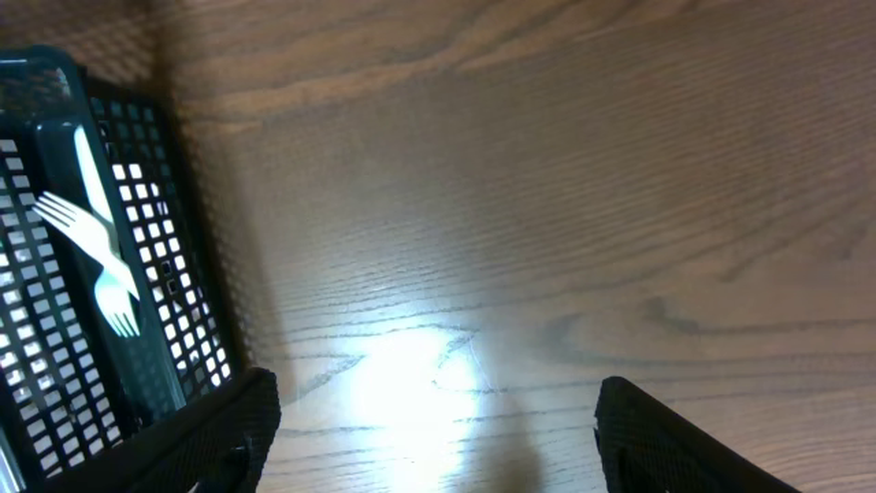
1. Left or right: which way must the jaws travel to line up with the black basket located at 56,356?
Left
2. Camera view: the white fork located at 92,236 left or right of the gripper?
Left
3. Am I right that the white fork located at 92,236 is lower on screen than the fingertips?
Nope
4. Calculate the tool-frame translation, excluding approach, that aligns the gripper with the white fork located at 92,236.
24.5 cm left and 5.4 cm down
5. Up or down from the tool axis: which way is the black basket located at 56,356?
Down
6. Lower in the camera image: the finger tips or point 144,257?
The finger tips
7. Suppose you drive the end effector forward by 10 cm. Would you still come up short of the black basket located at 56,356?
Yep
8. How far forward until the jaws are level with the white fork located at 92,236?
Roughly 21.4 cm
